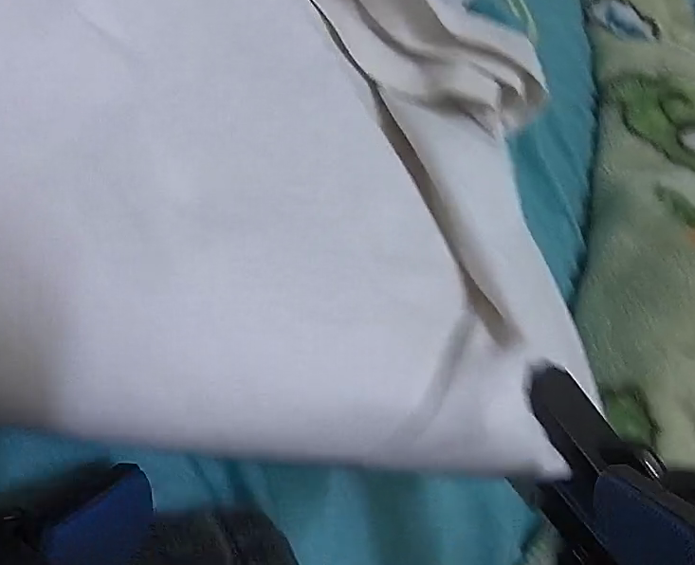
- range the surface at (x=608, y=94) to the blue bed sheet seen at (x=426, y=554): 48 centimetres.
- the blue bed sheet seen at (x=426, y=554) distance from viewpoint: 29 centimetres.
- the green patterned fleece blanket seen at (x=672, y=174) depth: 55 centimetres.
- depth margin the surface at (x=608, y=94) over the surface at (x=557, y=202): 11 centimetres.
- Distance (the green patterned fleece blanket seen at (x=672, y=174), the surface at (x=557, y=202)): 13 centimetres.
